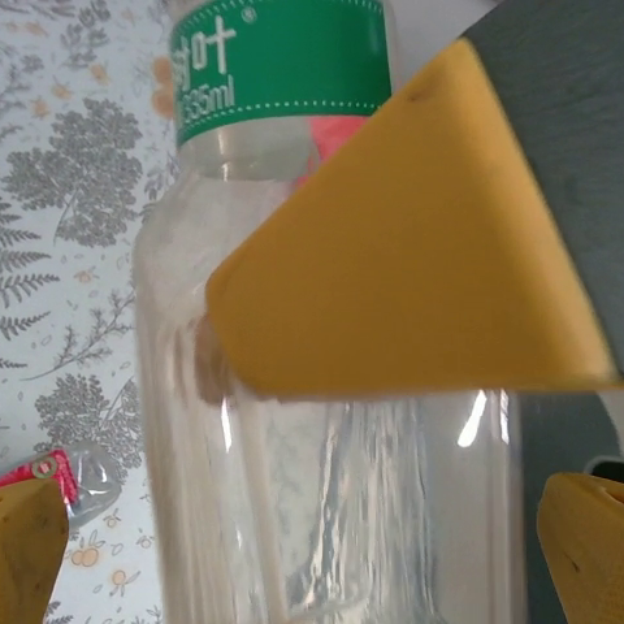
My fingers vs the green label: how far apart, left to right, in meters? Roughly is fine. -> 0.01 left
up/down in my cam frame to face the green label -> up
